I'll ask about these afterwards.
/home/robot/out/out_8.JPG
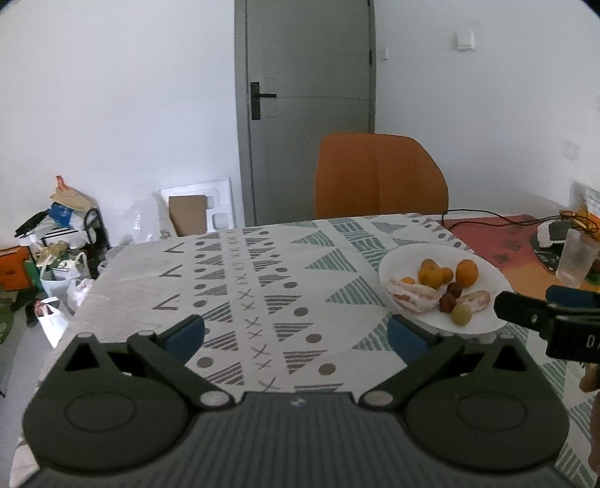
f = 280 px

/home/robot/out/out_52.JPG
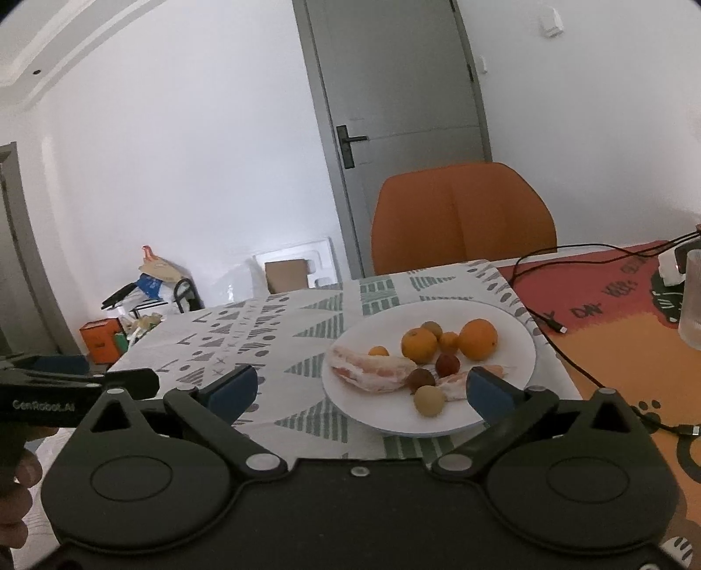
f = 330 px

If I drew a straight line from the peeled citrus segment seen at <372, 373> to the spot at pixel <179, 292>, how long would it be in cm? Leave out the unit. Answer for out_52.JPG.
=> 180.1
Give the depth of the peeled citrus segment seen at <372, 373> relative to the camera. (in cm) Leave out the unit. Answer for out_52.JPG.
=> 29.4
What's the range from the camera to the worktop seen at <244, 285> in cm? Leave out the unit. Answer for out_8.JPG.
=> 37.9
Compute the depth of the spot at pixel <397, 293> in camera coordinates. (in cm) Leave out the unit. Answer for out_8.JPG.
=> 31.4
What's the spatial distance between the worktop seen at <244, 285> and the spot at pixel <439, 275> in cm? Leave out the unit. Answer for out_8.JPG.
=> 27.1
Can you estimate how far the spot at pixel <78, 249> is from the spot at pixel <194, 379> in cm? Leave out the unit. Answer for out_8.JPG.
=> 182.9
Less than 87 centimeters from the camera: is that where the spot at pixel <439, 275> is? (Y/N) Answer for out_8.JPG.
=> Y
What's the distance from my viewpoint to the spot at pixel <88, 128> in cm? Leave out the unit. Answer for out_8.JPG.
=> 123.1
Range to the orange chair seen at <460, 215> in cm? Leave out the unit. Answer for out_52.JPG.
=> 79.3
